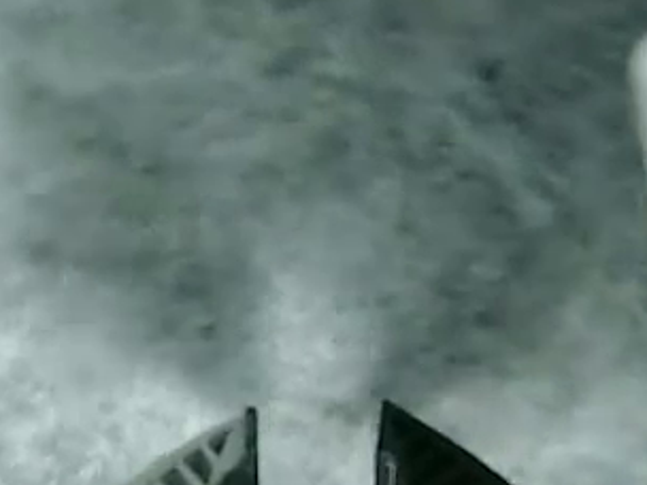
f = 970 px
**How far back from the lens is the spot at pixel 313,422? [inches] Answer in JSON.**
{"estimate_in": 4.8}

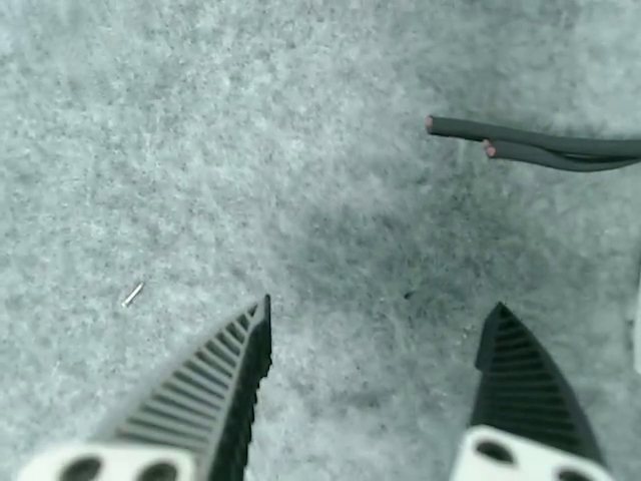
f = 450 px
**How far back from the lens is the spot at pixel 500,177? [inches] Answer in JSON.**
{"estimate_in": 4.7}

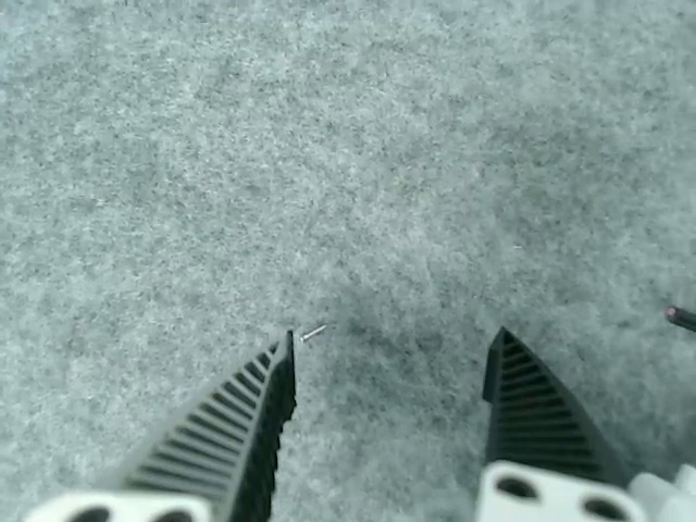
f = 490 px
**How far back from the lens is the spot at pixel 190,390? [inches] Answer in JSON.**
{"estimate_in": 5.2}

